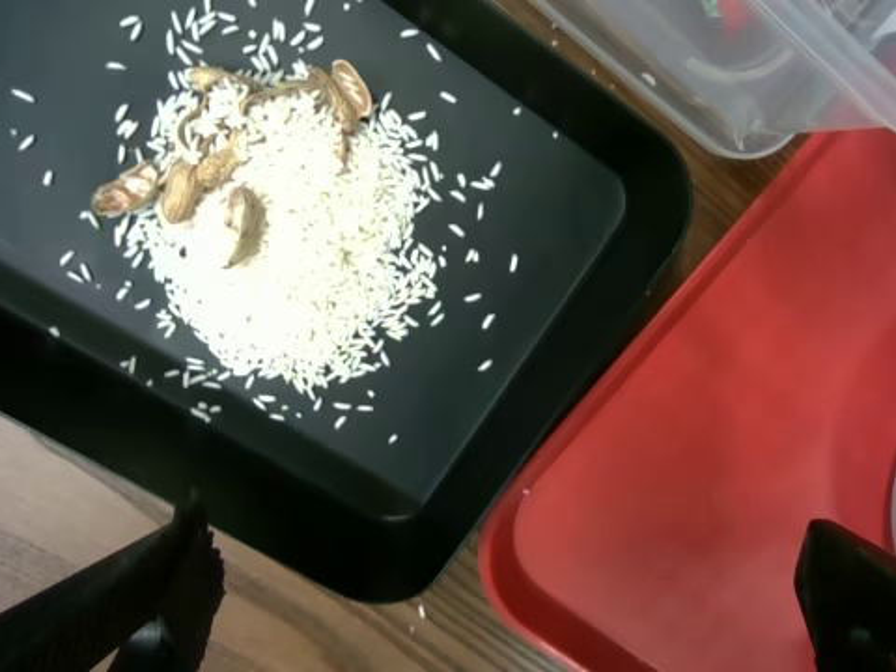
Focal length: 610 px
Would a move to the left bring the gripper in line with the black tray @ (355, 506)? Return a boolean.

True

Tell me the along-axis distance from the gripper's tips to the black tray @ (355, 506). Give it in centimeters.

11.8 cm.

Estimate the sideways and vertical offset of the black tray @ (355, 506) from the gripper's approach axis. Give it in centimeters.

Left 6.1 cm / down 9.6 cm.

